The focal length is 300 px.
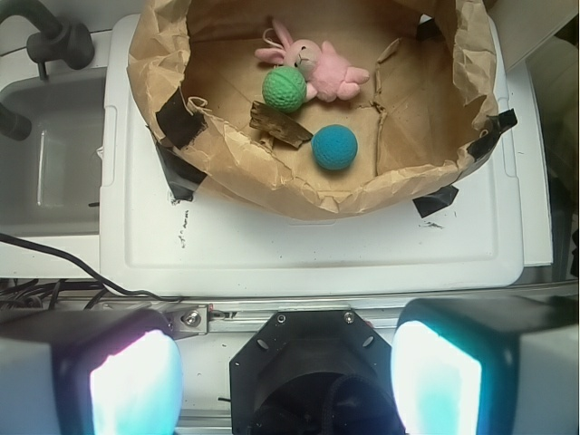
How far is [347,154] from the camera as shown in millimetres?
253

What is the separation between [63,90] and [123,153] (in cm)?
12.6

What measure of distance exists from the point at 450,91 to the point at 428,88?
0.021 meters

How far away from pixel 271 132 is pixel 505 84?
0.247 meters

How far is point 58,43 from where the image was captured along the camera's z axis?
0.279 metres

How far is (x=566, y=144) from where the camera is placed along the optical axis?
38.5cm

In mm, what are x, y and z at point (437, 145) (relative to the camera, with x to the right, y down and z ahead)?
(153, -73, 277)

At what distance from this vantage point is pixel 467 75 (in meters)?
0.189

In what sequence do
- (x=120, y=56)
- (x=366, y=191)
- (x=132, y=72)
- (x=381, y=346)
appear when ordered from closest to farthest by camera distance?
(x=366, y=191) < (x=132, y=72) < (x=381, y=346) < (x=120, y=56)

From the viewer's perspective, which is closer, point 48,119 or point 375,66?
point 375,66

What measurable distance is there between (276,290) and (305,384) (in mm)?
96

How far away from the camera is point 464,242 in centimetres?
27.6

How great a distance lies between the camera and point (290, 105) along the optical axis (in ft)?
0.848

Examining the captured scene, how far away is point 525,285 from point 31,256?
1.651 feet

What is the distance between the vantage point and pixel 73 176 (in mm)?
318

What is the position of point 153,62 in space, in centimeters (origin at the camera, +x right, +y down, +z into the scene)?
(-7.6, -10.0, 18.2)

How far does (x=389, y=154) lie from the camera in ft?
0.894

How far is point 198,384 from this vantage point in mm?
282

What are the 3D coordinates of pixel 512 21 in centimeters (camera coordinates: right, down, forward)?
(22.8, -19.3, 25.4)

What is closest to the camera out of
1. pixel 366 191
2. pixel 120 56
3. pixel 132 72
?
pixel 366 191

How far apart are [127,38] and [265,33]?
147 millimetres

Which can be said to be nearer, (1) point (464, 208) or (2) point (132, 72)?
(2) point (132, 72)

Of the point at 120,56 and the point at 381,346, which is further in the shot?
the point at 120,56
